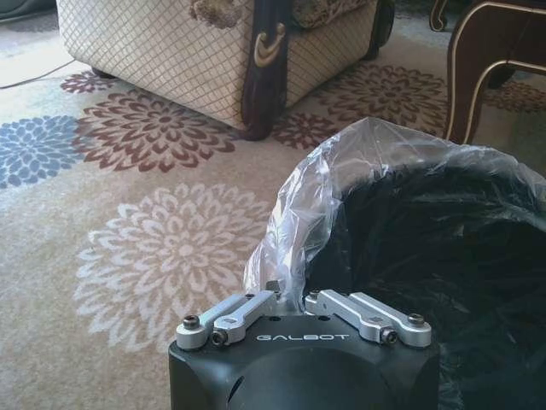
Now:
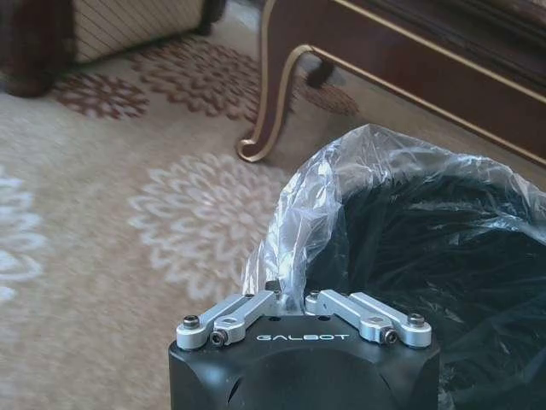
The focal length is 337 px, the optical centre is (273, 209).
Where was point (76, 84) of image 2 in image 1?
[284, 124]
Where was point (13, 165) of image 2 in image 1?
[260, 191]
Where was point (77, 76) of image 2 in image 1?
[284, 118]
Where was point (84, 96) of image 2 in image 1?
[291, 133]
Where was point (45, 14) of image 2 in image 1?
[273, 79]
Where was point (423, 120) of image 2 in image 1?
out of view
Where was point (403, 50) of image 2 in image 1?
out of view
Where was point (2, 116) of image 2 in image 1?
[246, 157]
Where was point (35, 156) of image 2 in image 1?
[271, 184]
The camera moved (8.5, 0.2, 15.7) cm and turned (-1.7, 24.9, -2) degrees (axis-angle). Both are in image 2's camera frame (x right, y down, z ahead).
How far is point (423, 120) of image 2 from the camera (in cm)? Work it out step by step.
Match in image 1: out of view, so can't triangulate
Depth: about 153.9 cm
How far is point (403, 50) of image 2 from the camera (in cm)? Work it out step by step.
Match in image 1: out of view, so can't triangulate
Depth: about 60.6 cm
